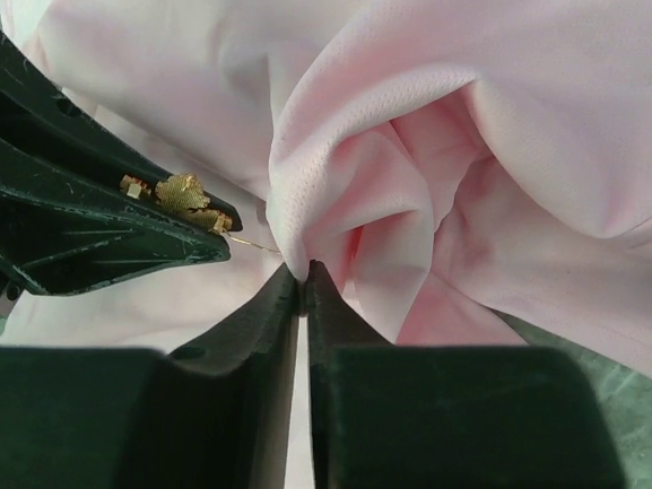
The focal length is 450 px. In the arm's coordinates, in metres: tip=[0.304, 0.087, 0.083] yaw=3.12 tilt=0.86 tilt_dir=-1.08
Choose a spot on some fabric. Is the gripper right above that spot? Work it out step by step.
Fabric: at (436, 121)
Spot straight below the gripper: (341, 253)
Gap right in the image ≈ 0.030 m
Gap up in the image ≈ 0.051 m
Image right, in the arm's axes = (cos(yaw), sin(yaw)) = (cos(3.12), sin(3.12)) = (-1.000, 0.022)
Image up, in the arm's axes = (-sin(yaw), cos(yaw)) = (-0.022, -1.000)
Move = gap right * image right + gap up * image up = 0.030 * (-1.000, 0.022) + 0.051 * (-0.022, -1.000) = (-0.031, -0.050) m
Goal = tip + move = (0.304, 0.087) + (-0.031, -0.050) = (0.273, 0.037) m
Distance to move = sqrt((-0.031)^2 + (-0.050)^2) = 0.059 m
Lined up (within 0.02 m)? 0.059 >= 0.02, so no
